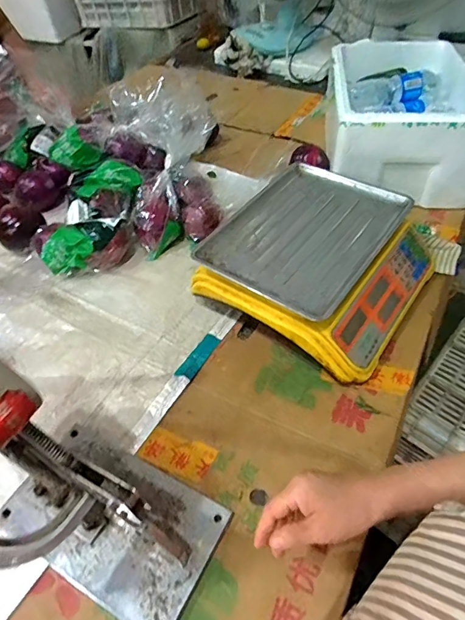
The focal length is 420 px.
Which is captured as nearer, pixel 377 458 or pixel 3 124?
pixel 377 458

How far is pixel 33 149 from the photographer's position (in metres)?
0.908

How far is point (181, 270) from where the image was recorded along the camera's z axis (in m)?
0.799

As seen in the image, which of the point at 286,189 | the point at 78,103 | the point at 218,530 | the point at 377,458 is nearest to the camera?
the point at 218,530

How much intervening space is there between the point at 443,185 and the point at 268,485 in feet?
2.084

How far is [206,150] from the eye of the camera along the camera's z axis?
38.74 inches

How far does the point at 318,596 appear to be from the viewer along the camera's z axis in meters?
0.448

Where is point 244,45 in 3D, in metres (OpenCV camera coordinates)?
(0.032, -0.724, 1.149)

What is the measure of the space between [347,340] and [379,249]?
166 millimetres

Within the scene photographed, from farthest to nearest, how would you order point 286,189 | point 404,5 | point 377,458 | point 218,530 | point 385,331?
point 404,5 > point 286,189 > point 385,331 > point 377,458 > point 218,530

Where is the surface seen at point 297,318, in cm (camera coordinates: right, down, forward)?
(9.4, 1.3, 60.3)

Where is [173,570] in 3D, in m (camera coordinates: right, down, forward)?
(-0.065, 0.287, 0.462)

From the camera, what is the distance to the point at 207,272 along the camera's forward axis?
661mm

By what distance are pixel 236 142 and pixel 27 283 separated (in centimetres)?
58.2

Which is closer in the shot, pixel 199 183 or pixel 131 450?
pixel 131 450

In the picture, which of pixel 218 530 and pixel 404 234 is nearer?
pixel 218 530

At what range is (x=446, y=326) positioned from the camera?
163.0cm

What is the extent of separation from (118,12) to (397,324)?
4.312 ft

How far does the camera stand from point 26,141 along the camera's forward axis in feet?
2.999

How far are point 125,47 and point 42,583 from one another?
1.522 meters

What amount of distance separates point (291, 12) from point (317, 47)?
11.2 centimetres

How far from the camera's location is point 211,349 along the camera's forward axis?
686mm

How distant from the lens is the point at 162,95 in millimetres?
793
